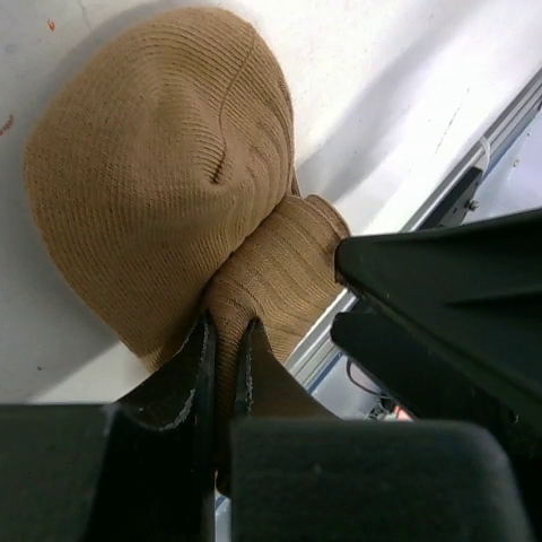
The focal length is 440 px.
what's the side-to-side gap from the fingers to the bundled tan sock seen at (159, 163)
left 1.5 centimeters
